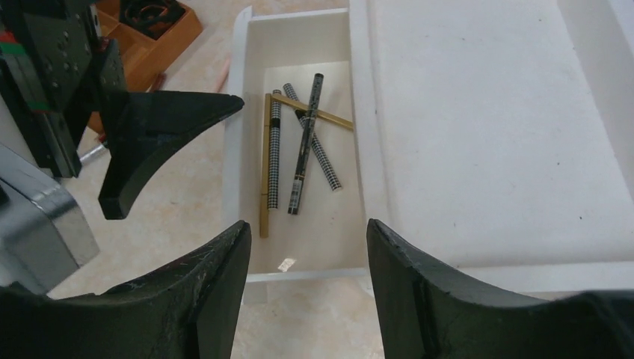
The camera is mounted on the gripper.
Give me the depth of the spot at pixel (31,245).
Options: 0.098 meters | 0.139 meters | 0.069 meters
0.098 meters
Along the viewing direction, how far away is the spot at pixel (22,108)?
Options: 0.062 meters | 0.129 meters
0.129 meters
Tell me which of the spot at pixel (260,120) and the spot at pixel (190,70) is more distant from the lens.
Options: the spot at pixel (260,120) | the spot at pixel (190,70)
the spot at pixel (190,70)
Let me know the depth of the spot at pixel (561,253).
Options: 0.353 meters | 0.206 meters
0.206 meters
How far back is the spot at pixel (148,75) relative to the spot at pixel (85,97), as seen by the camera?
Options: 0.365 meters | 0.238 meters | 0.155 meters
0.365 meters
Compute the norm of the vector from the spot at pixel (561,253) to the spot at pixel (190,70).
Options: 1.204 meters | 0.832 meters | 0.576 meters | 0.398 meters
0.576 meters
